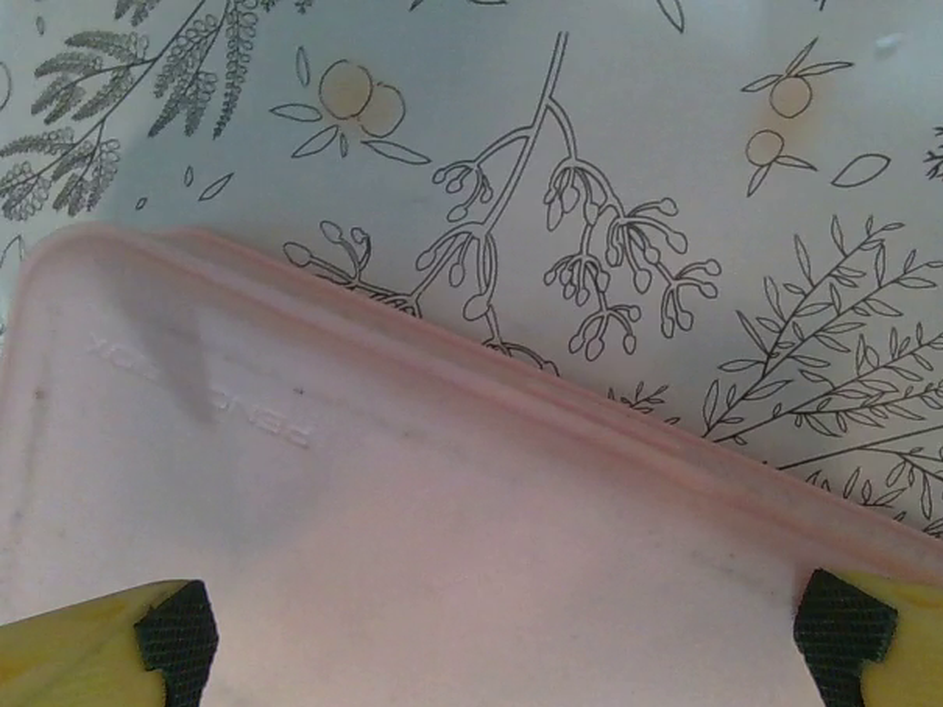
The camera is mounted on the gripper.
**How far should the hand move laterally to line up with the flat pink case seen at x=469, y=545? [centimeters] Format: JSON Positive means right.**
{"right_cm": -0.7}

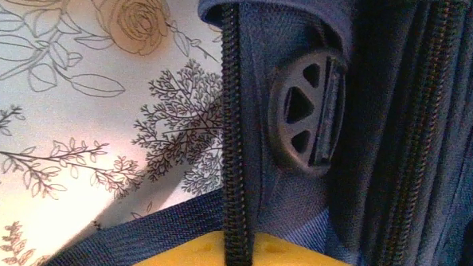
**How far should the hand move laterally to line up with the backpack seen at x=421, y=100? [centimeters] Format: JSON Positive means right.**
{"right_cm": 5.4}

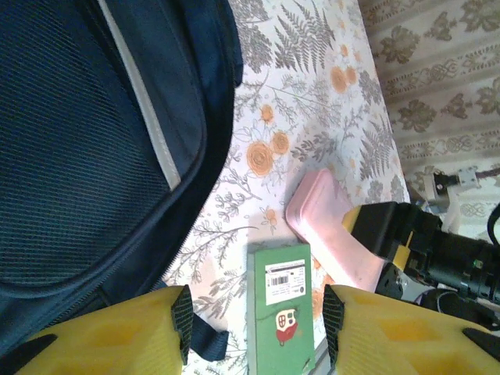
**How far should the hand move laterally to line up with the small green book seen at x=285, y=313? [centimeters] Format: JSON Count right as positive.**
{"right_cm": 3.4}

